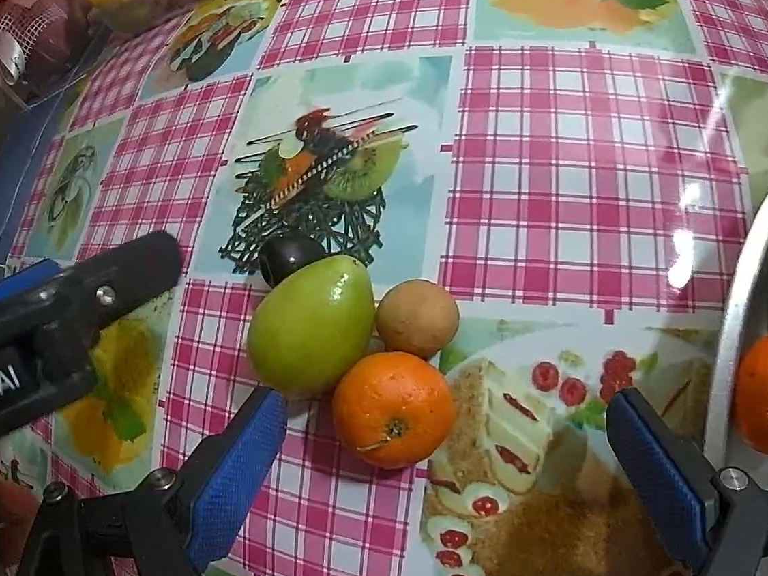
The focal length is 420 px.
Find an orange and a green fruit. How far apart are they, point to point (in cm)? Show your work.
Orange: pixel (394, 411), depth ~ 11.3 cm
Green fruit: pixel (310, 329), depth ~ 11.8 cm
Difference across the image ~ 3.4 cm
Depth difference = 11.8 - 11.3 = 0.5 cm
Straight-line distance = sqrt(difference across the image**2 + depth difference**2) = sqrt(3.4**2 + 0.5**2) = 3.4 cm
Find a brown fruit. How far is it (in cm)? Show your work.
Position in the image: (417, 313)
Opposite edges: (378, 308), (458, 326)
Span in the image = sqrt((458 - 378)**2 + (326 - 308)**2) = 82 px
Physical span ~ 2.6 cm
Depth = focal length * physical span / span in the image = 420 * 2.6 / 82 = 13.3 cm
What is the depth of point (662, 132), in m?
0.153
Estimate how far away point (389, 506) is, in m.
0.133
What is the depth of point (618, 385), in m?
0.131
